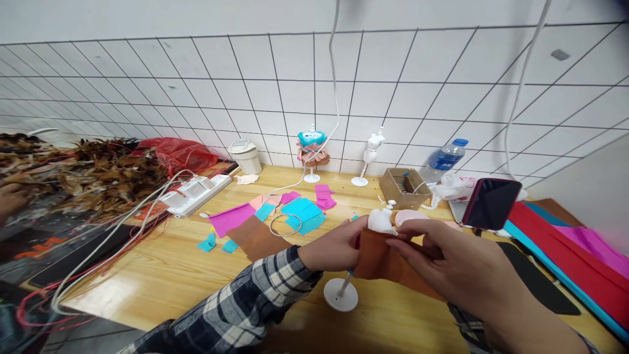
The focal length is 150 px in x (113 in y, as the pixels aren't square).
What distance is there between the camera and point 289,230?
0.408 meters

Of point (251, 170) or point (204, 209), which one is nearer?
point (204, 209)

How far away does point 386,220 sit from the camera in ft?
0.641

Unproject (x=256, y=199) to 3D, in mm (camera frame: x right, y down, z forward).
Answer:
(-204, 84, 493)

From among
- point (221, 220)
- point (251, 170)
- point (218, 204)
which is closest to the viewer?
point (221, 220)

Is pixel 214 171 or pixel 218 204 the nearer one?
pixel 218 204

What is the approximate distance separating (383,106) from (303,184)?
0.397 metres

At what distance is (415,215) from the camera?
0.423 meters

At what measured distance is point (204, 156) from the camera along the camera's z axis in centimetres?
62.4

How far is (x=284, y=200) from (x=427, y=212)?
17.68 inches

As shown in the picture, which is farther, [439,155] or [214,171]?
[214,171]

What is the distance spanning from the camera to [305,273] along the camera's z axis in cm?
18.9

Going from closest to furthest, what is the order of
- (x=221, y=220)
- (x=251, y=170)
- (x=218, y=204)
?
(x=221, y=220)
(x=218, y=204)
(x=251, y=170)

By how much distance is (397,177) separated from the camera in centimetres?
55.9

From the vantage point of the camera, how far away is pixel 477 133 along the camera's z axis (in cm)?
41.7

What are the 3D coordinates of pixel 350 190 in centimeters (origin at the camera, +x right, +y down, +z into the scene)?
(11.0, 5.2, 54.8)

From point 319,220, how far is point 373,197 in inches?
8.43

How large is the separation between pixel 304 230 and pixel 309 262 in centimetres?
22.5

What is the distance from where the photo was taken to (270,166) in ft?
2.155

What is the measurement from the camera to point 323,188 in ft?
1.812

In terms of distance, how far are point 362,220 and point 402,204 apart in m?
0.265

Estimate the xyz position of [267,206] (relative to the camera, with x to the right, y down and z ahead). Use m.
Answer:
(-0.161, 0.112, 0.470)

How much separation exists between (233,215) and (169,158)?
37.2 cm
